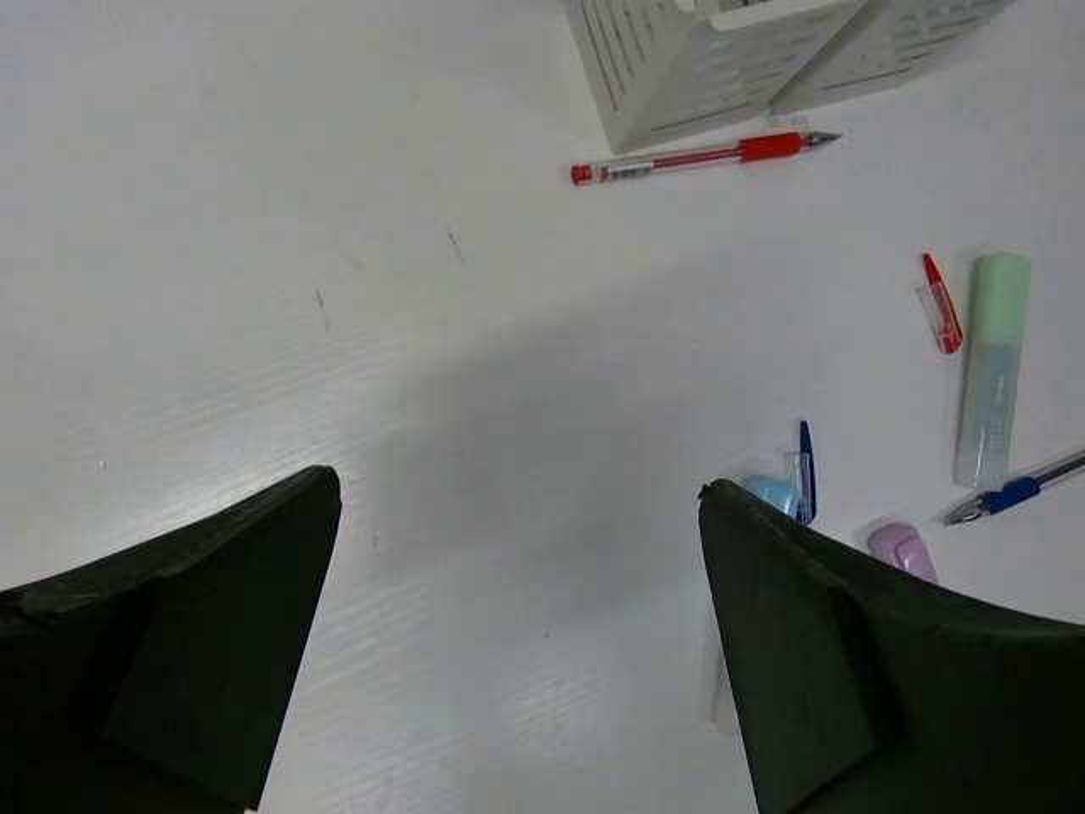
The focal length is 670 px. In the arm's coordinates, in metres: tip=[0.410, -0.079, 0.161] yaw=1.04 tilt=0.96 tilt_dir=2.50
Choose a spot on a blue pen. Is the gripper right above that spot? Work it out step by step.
Blue pen: at (989, 504)
Spot straight below the gripper: (476, 473)
Offset right in the image: about 0.256 m
Offset up in the image: about -0.014 m
Image right, in the arm's axes = (cos(yaw), sin(yaw)) = (cos(1.04), sin(1.04)) = (0.506, 0.862)
Image up, in the arm's axes = (-sin(yaw), cos(yaw)) = (-0.862, 0.506)
Move = offset right * image right + offset up * image up = 0.256 * (0.506, 0.862) + (-0.014) * (-0.862, 0.506) = (0.142, 0.214) m
Target = tip + move = (0.410, -0.079) + (0.142, 0.214) = (0.552, 0.135) m
Distance to move = sqrt(0.142^2 + 0.214^2) = 0.257 m
Lined up (within 0.02 m)? 0.257 >= 0.02, so no
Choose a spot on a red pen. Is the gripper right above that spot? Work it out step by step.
Red pen: at (782, 144)
Spot straight below the gripper: (476, 473)
Offset right in the image: about 0.143 m
Offset up in the image: about 0.157 m
Image right, in the arm's axes = (cos(yaw), sin(yaw)) = (cos(1.04), sin(1.04)) = (0.506, 0.862)
Image up, in the arm's axes = (-sin(yaw), cos(yaw)) = (-0.862, 0.506)
Move = offset right * image right + offset up * image up = 0.143 * (0.506, 0.862) + 0.157 * (-0.862, 0.506) = (-0.063, 0.203) m
Target = tip + move = (0.410, -0.079) + (-0.063, 0.203) = (0.347, 0.124) m
Distance to move = sqrt((-0.063)^2 + 0.203^2) = 0.213 m
Lined up (within 0.02 m)? 0.213 >= 0.02, so no
